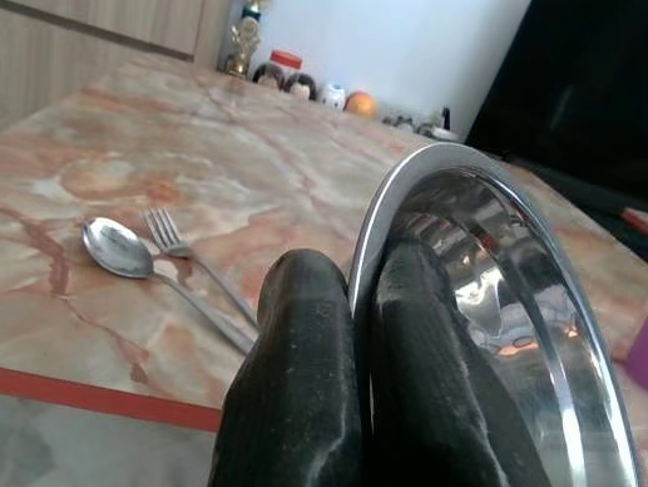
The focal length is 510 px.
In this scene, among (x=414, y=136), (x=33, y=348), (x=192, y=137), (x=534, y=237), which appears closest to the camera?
(x=534, y=237)

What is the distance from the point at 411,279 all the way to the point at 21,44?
125.4cm

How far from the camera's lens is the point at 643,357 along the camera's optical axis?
1.454 ft

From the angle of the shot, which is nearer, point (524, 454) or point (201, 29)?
point (524, 454)

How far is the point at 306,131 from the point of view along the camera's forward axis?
83.3cm

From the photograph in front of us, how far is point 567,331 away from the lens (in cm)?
18.3

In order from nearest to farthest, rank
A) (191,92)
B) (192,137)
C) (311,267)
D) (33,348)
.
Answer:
1. (311,267)
2. (33,348)
3. (192,137)
4. (191,92)

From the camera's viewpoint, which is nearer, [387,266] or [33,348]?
[387,266]

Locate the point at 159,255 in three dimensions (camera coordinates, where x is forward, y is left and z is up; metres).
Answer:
(0.378, 0.123, -0.009)

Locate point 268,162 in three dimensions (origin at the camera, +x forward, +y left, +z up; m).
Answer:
(0.641, 0.070, 0.101)

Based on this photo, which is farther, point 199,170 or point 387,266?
point 199,170

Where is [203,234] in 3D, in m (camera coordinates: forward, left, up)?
(0.430, 0.102, 0.008)

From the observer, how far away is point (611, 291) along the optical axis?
63.2 centimetres

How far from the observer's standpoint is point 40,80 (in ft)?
3.621

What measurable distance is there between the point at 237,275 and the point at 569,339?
0.258 m

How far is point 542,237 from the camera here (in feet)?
0.574

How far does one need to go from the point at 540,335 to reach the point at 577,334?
0.039 feet

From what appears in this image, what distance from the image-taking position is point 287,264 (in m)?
0.090

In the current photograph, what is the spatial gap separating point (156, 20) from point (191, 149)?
618mm

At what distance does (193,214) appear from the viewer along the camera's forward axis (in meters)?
0.457

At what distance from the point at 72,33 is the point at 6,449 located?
33.32 inches

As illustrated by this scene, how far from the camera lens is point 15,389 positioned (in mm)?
254

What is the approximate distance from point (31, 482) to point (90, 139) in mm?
730
